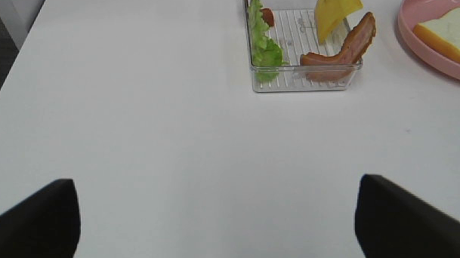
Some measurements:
> What distance lies between the lettuce and the tips of the gripper, in inches? A rough figure will do. Answer in a sentence.
The lettuce is 15 in away.
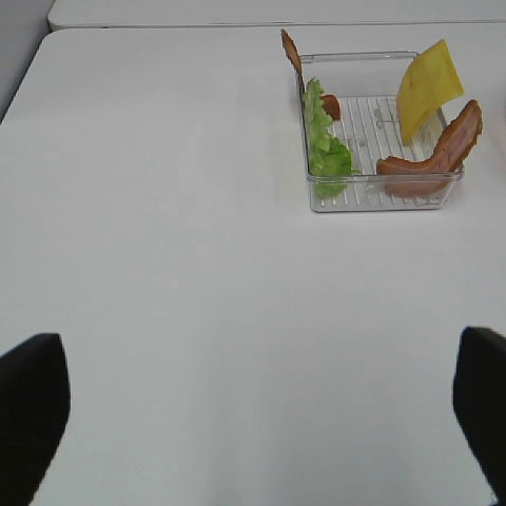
> What distance lies between the lettuce and the tips of the gripper, in inches? A rough figure will do. Answer in a sentence.
The lettuce is 15 in away.
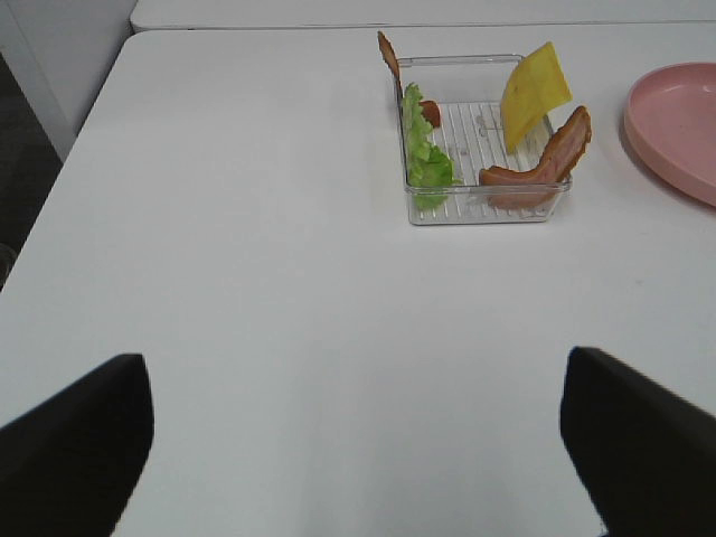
> What distance lies between the lettuce and the tips of the gripper, in inches? A rough figure will do. Answer in a sentence.
The lettuce is 15 in away.
